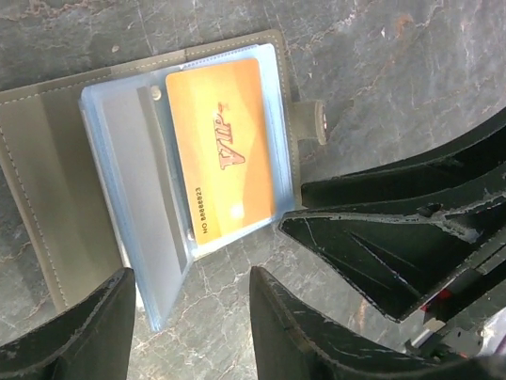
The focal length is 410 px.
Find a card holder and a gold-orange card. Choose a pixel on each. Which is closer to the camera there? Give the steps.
Card holder: at (30, 113), depth ≈ 16.5 cm
Gold-orange card: at (213, 91), depth ≈ 19.5 cm
Depths: 16.5 < 19.5
Answer: card holder
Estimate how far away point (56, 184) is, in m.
0.18
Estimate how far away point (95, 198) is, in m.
0.19
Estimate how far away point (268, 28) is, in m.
0.22
